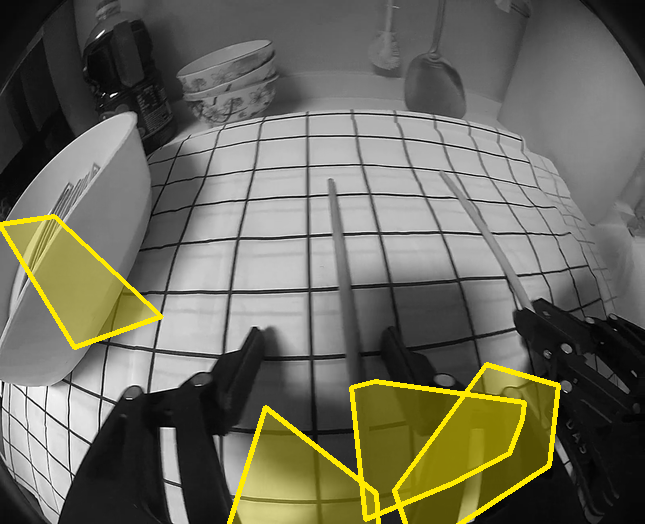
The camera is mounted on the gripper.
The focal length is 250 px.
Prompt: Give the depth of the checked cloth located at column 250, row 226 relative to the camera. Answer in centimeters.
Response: Approx. 16.4 centimetres

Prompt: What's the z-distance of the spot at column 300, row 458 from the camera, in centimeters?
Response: Approx. 9.2 centimetres

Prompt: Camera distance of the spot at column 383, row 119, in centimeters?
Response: Approx. 21.9 centimetres

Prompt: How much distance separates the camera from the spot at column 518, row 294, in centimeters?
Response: Approx. 13.5 centimetres

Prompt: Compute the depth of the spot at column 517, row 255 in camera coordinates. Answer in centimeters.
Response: Approx. 15.2 centimetres

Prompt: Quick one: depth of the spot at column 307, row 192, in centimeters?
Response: Approx. 18.2 centimetres

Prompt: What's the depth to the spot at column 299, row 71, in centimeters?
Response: Approx. 27.2 centimetres

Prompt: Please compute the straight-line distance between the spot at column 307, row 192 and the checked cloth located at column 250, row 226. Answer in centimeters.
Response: Approx. 5.1 centimetres

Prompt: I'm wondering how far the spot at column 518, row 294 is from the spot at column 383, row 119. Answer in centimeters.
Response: Approx. 20.7 centimetres

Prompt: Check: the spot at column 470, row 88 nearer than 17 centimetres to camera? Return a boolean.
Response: False

